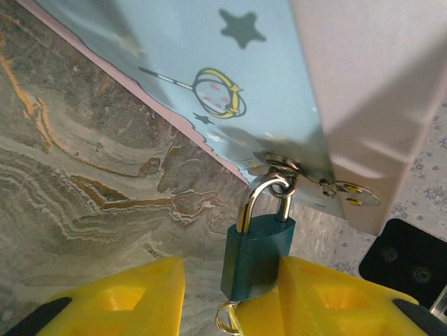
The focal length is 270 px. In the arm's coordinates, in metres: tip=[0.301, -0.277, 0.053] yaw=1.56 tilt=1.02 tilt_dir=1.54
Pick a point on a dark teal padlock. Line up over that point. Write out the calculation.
Dark teal padlock: pixel (256, 255)
Spot straight below the gripper: (150, 232)
Gap right in the image ≈ -0.001 m
Gap up in the image ≈ 0.012 m, after correcting for the viewing angle (in raw pixels, the point is below the landing spot)
Image right, in the arm's axes = (cos(yaw), sin(yaw)) = (cos(1.56), sin(1.56)) = (0.011, 1.000)
Image up, in the arm's axes = (-sin(yaw), cos(yaw)) = (-1.000, 0.011)
Move = gap right * image right + gap up * image up = -0.001 * (0.011, 1.000) + 0.012 * (-1.000, 0.011) = (-0.012, -0.001) m
New position = tip + move = (0.301, -0.277) + (-0.012, -0.001) = (0.289, -0.278) m
Distance to move = sqrt((-0.012)^2 + (-0.001)^2) = 0.012 m
Already lined up (within 0.02 m)? 0.012 < 0.02, so yes
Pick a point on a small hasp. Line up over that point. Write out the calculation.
Small hasp: pixel (285, 164)
Spot straight below the gripper: (150, 232)
Gap right in the image ≈ 0.016 m
Gap up in the image ≈ 0.035 m
Image right, in the arm's axes = (cos(yaw), sin(yaw)) = (cos(1.56), sin(1.56)) = (0.011, 1.000)
Image up, in the arm's axes = (-sin(yaw), cos(yaw)) = (-1.000, 0.011)
Move = gap right * image right + gap up * image up = 0.016 * (0.011, 1.000) + 0.035 * (-1.000, 0.011) = (-0.035, 0.016) m
New position = tip + move = (0.301, -0.277) + (-0.035, 0.016) = (0.266, -0.261) m
Distance to move = sqrt((-0.035)^2 + 0.016^2) = 0.038 m
Already lined up (within 0.02 m)? 0.038 >= 0.02, so no
